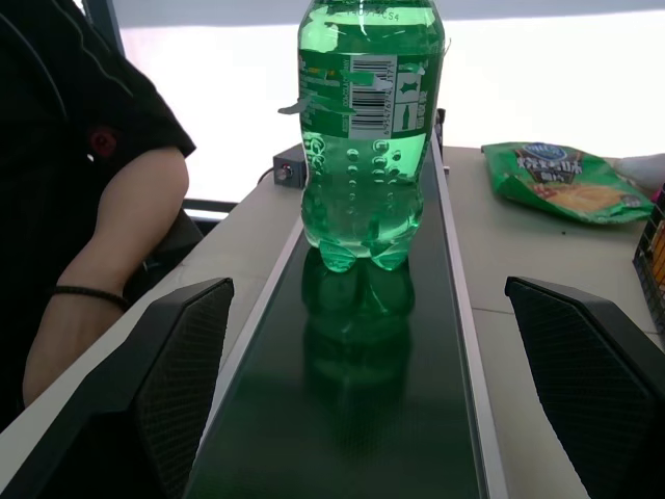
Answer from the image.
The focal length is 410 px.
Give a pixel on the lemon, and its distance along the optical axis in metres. There isn't a lemon in this view.
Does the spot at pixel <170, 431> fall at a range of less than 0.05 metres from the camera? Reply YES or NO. NO
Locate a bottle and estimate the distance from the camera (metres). <364, 135>, 0.17 metres
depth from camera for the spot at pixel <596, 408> 0.07 metres
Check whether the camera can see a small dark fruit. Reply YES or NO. NO
